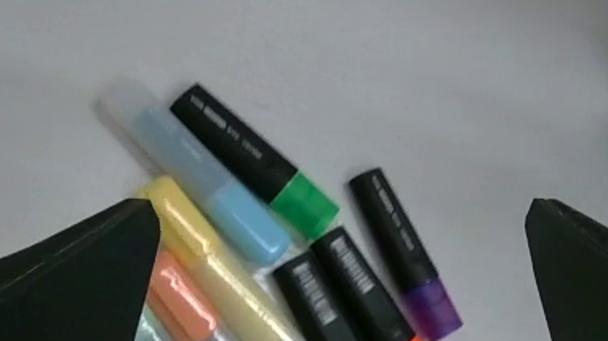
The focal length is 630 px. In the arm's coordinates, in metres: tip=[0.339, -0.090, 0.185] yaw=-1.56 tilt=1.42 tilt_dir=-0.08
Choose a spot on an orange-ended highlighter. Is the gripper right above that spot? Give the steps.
Orange-ended highlighter: pixel (375, 319)
Spot straight below the gripper: (159, 339)
Error right in the picture ≈ 0.109 m
Error up in the picture ≈ 0.021 m
Picture right, in the arm's axes = (cos(yaw), sin(yaw)) = (cos(-1.56), sin(-1.56)) = (0.011, -1.000)
Picture up, in the arm's axes = (-sin(yaw), cos(yaw)) = (1.000, 0.011)
Move = error right · picture right + error up · picture up = 0.109 · (0.011, -1.000) + 0.021 · (1.000, 0.011) = (0.022, -0.109) m
Goal = tip + move = (0.339, -0.090) + (0.022, -0.109) = (0.361, -0.199) m
Distance to move = √(0.022² + (-0.109)²) = 0.111 m
Lined up (within 0.02 m)? 0.111 ≥ 0.02, so no
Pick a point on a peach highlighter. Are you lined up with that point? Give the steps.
Peach highlighter: pixel (207, 333)
Spot straight below the gripper: (159, 339)
Error right in the picture ≈ 0.021 m
Error up in the picture ≈ 0.004 m
Picture right, in the arm's axes = (cos(yaw), sin(yaw)) = (cos(-1.56), sin(-1.56)) = (0.011, -1.000)
Picture up, in the arm's axes = (-sin(yaw), cos(yaw)) = (1.000, 0.011)
Move = error right · picture right + error up · picture up = 0.021 · (0.011, -1.000) + 0.004 · (1.000, 0.011) = (0.004, -0.021) m
Goal = tip + move = (0.339, -0.090) + (0.004, -0.021) = (0.343, -0.111) m
Distance to move = √(0.004² + (-0.021)²) = 0.021 m
Lined up (within 0.02 m)? 0.021 ≥ 0.02, so no
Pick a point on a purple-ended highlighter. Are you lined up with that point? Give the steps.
Purple-ended highlighter: pixel (405, 256)
Spot straight below the gripper: (159, 339)
Error right in the picture ≈ 0.130 m
Error up in the picture ≈ 0.059 m
Picture right, in the arm's axes = (cos(yaw), sin(yaw)) = (cos(-1.56), sin(-1.56)) = (0.011, -1.000)
Picture up, in the arm's axes = (-sin(yaw), cos(yaw)) = (1.000, 0.011)
Move = error right · picture right + error up · picture up = 0.130 · (0.011, -1.000) + 0.059 · (1.000, 0.011) = (0.060, -0.129) m
Goal = tip + move = (0.339, -0.090) + (0.060, -0.129) = (0.399, -0.219) m
Distance to move = √(0.060² + (-0.129)²) = 0.142 m
Lined up (within 0.02 m)? 0.142 ≥ 0.02, so no
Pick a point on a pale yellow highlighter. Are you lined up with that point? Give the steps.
Pale yellow highlighter: pixel (224, 271)
Spot straight below the gripper: (159, 339)
Error right in the picture ≈ 0.025 m
Error up in the picture ≈ 0.034 m
Picture right, in the arm's axes = (cos(yaw), sin(yaw)) = (cos(-1.56), sin(-1.56)) = (0.011, -1.000)
Picture up, in the arm's axes = (-sin(yaw), cos(yaw)) = (1.000, 0.011)
Move = error right · picture right + error up · picture up = 0.025 · (0.011, -1.000) + 0.034 · (1.000, 0.011) = (0.034, -0.025) m
Goal = tip + move = (0.339, -0.090) + (0.034, -0.025) = (0.373, -0.115) m
Distance to move = √(0.034² + (-0.025)²) = 0.042 m
Lined up (within 0.02 m)? 0.042 ≥ 0.02, so no
